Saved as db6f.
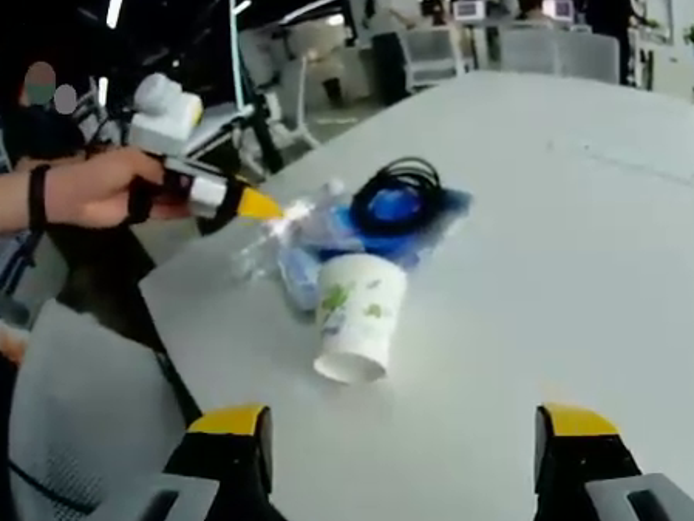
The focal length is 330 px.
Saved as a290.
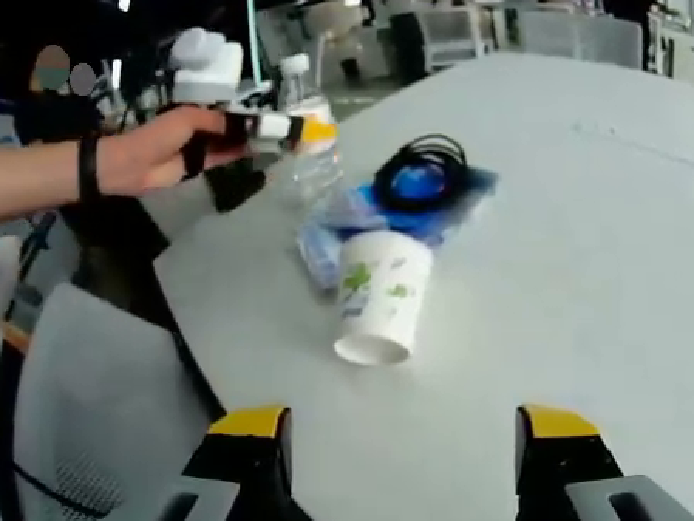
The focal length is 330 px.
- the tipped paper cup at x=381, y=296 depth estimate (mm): 211
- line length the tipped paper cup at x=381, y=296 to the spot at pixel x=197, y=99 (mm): 242
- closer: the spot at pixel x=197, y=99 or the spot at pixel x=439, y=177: spot at pixel x=197, y=99
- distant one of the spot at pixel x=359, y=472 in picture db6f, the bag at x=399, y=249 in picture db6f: bag at x=399, y=249 in picture db6f
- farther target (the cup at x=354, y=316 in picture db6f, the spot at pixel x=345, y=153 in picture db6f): spot at pixel x=345, y=153 in picture db6f
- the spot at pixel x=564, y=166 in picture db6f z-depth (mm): 373
